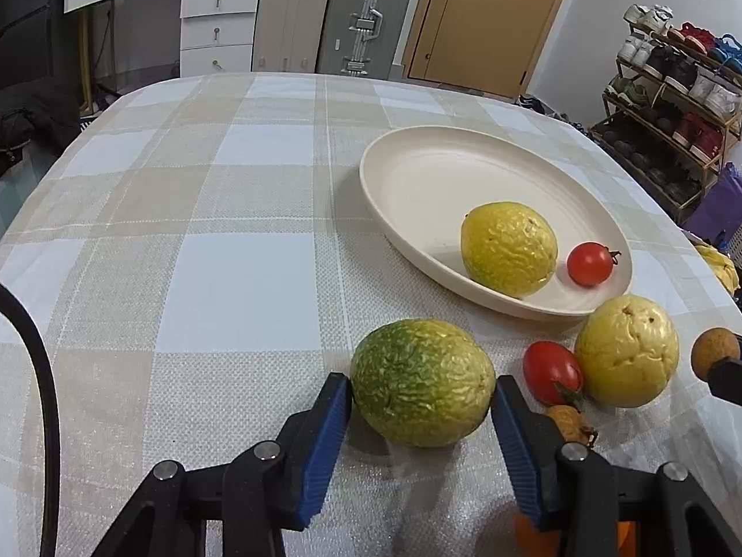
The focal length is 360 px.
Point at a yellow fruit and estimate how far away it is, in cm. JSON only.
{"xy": [508, 248], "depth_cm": 16.1}
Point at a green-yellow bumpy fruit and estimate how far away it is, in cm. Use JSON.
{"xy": [423, 381], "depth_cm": 10.2}
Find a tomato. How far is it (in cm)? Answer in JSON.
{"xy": [589, 265], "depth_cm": 20.5}
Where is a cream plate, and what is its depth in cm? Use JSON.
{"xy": [406, 146], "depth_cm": 25.4}
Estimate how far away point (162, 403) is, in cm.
10.8
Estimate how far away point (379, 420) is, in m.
0.11
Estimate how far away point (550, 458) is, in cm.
7.5
